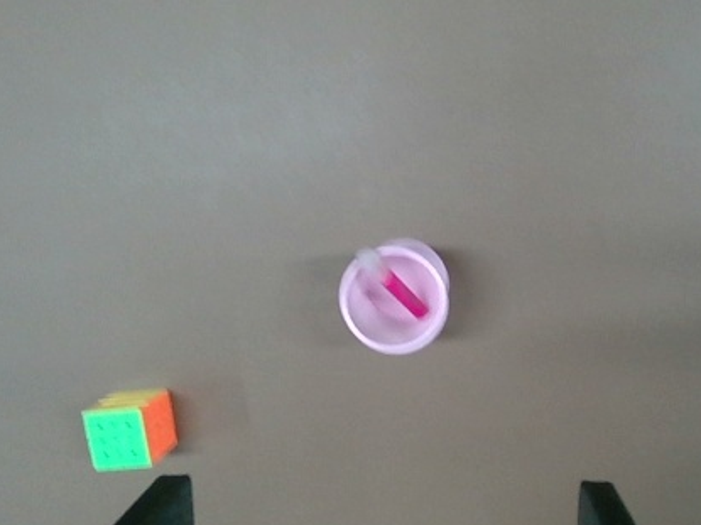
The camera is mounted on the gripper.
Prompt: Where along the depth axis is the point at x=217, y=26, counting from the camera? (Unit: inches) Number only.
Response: 25.6

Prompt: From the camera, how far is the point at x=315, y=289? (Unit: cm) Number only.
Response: 66.6

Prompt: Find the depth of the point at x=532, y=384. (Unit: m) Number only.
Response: 0.636

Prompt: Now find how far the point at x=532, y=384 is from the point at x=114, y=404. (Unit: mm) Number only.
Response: 423

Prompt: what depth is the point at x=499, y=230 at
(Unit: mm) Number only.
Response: 623

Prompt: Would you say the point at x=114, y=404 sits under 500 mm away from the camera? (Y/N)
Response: N.

